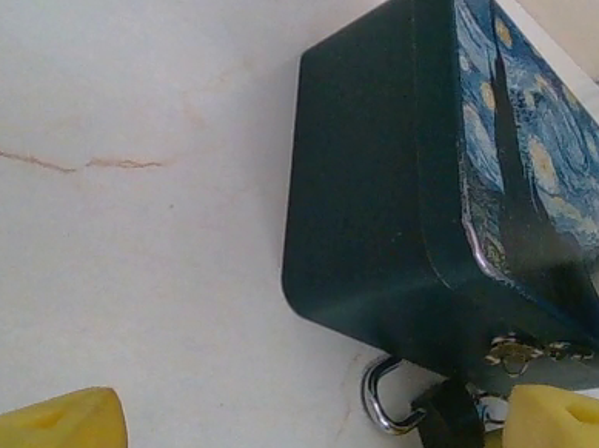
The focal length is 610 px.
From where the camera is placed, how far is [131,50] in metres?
0.192

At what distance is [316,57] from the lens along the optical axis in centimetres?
25.1

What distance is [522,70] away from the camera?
0.772 feet

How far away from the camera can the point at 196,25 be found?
0.218 metres

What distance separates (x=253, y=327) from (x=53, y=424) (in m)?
0.119

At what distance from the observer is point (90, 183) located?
16.8cm

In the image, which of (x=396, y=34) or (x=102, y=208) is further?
(x=396, y=34)

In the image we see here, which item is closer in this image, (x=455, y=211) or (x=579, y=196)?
(x=455, y=211)

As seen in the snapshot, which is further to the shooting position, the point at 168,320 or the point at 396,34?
the point at 396,34

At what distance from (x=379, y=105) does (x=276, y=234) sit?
59 mm

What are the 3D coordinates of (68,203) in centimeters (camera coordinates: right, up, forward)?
(-6.2, 0.5, 16.2)

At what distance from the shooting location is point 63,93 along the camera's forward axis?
0.170 metres

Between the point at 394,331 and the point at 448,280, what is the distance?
0.053m

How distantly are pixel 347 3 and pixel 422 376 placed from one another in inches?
7.33

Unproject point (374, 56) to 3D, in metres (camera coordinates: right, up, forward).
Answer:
(0.028, 0.062, 0.221)

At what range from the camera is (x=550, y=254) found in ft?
0.661

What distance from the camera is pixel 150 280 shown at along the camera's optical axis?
0.174m

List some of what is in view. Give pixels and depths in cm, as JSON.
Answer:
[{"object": "dark blue night-sky tin", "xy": [384, 180], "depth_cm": 19.4}, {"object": "small metal glint", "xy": [521, 354], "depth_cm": 22.4}]
